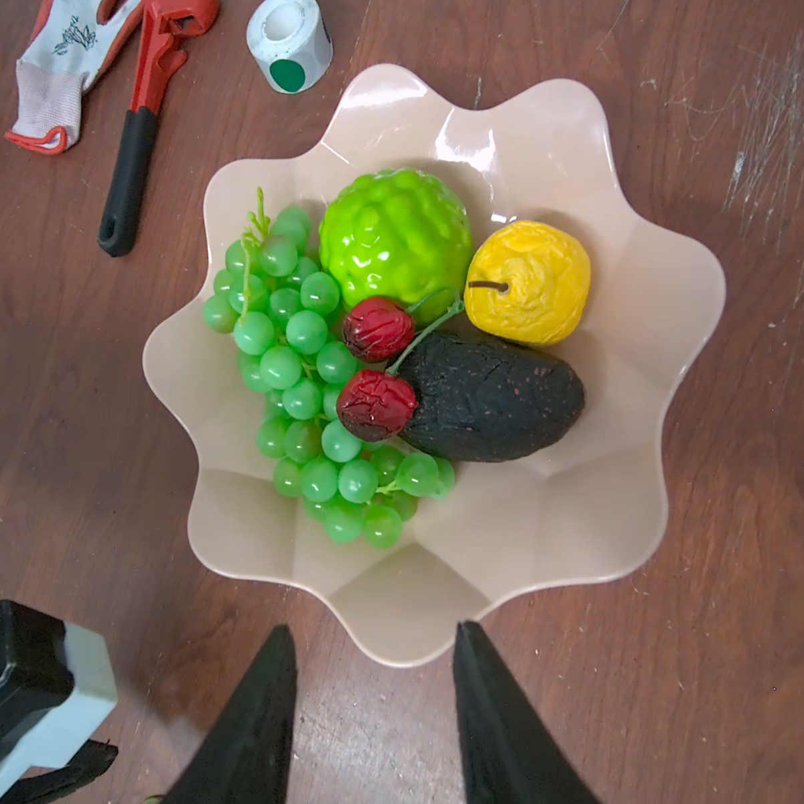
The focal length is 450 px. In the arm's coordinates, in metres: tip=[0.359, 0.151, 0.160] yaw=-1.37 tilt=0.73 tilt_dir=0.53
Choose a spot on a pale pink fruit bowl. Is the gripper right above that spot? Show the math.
Pale pink fruit bowl: pixel (663, 291)
Where the gripper would land: (440, 570)
Gap right in the image: about 0.094 m
Gap up in the image: about 0.104 m
Image right, in the arm's axes = (cos(yaw), sin(yaw)) = (cos(-1.37), sin(-1.37)) = (0.199, -0.980)
Image up, in the arm's axes = (-sin(yaw), cos(yaw)) = (0.980, 0.199)
Move = gap right * image right + gap up * image up = 0.094 * (0.199, -0.980) + 0.104 * (0.980, 0.199) = (0.121, -0.071) m
Target = tip + move = (0.359, 0.151) + (0.121, -0.071) = (0.480, 0.080) m
Length of the move = sqrt(0.121^2 + (-0.071)^2) = 0.140 m
Lined up (within 0.02 m)? 0.140 >= 0.02, so no
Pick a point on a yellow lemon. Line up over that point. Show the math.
Yellow lemon: pixel (530, 283)
Where the gripper would land: (440, 570)
Gap right in the image: about 0.042 m
Gap up in the image: about 0.106 m
Image right, in the arm's axes = (cos(yaw), sin(yaw)) = (cos(-1.37), sin(-1.37)) = (0.199, -0.980)
Image up, in the arm's axes = (-sin(yaw), cos(yaw)) = (0.980, 0.199)
Move = gap right * image right + gap up * image up = 0.042 * (0.199, -0.980) + 0.106 * (0.980, 0.199) = (0.112, -0.020) m
Target = tip + move = (0.359, 0.151) + (0.112, -0.020) = (0.471, 0.131) m
Length of the move = sqrt(0.112^2 + (-0.020)^2) = 0.114 m
Lined up already (within 0.02 m)? 0.114 >= 0.02, so no
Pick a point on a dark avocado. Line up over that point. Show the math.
Dark avocado: pixel (496, 400)
Where the gripper would land: (440, 570)
Gap right in the image: about 0.027 m
Gap up in the image: about 0.066 m
Image right, in the arm's axes = (cos(yaw), sin(yaw)) = (cos(-1.37), sin(-1.37)) = (0.199, -0.980)
Image up, in the arm's axes = (-sin(yaw), cos(yaw)) = (0.980, 0.199)
Move = gap right * image right + gap up * image up = 0.027 * (0.199, -0.980) + 0.066 * (0.980, 0.199) = (0.070, -0.013) m
Target = tip + move = (0.359, 0.151) + (0.070, -0.013) = (0.429, 0.138) m
Length of the move = sqrt(0.070^2 + (-0.013)^2) = 0.071 m
Lined up already (within 0.02 m)? 0.071 >= 0.02, so no
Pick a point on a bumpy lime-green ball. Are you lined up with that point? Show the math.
Bumpy lime-green ball: pixel (395, 233)
Where the gripper would land: (440, 570)
Gap right in the image: about -0.010 m
Gap up in the image: about 0.132 m
Image right, in the arm's axes = (cos(yaw), sin(yaw)) = (cos(-1.37), sin(-1.37)) = (0.199, -0.980)
Image up, in the arm's axes = (-sin(yaw), cos(yaw)) = (0.980, 0.199)
Move = gap right * image right + gap up * image up = -0.010 * (0.199, -0.980) + 0.132 * (0.980, 0.199) = (0.127, 0.036) m
Target = tip + move = (0.359, 0.151) + (0.127, 0.036) = (0.486, 0.187) m
Length of the move = sqrt(0.127^2 + 0.036^2) = 0.132 m
Lined up (within 0.02 m)? 0.132 >= 0.02, so no
